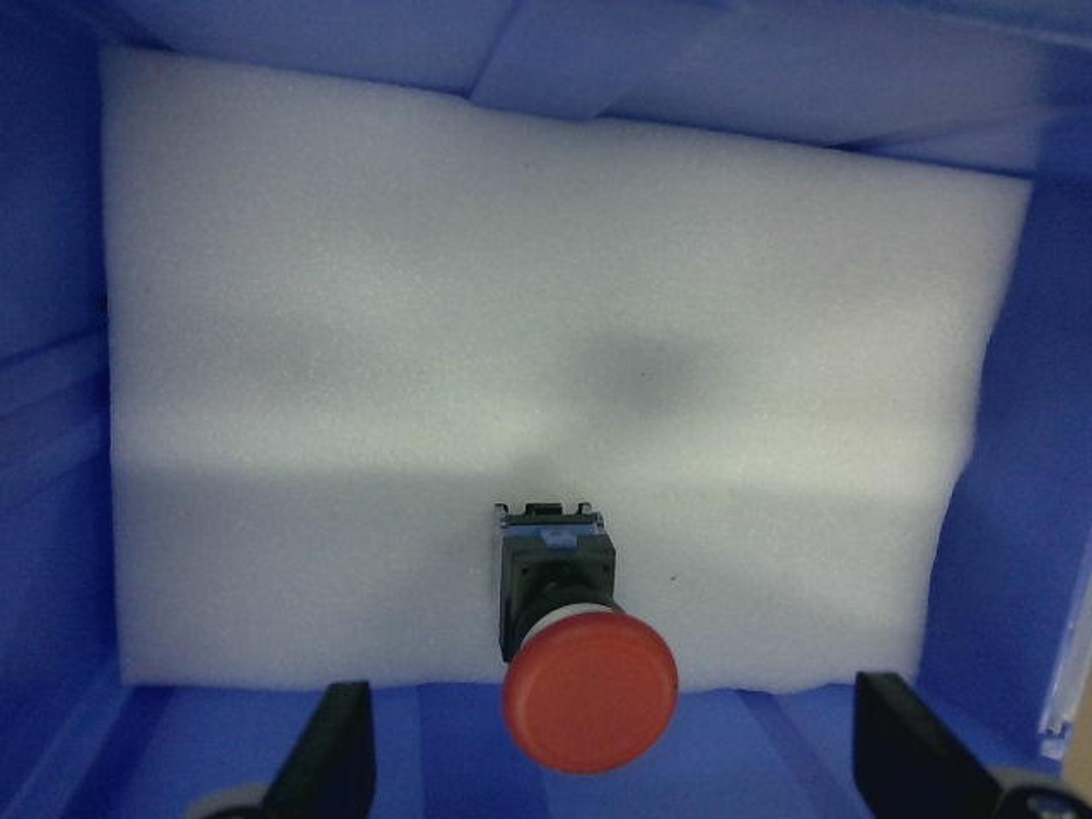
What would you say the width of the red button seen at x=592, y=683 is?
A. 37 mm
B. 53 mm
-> A.
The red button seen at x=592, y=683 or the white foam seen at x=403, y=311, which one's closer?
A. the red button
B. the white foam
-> A.
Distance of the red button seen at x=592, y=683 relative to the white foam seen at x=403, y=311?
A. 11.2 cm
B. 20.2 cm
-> A.
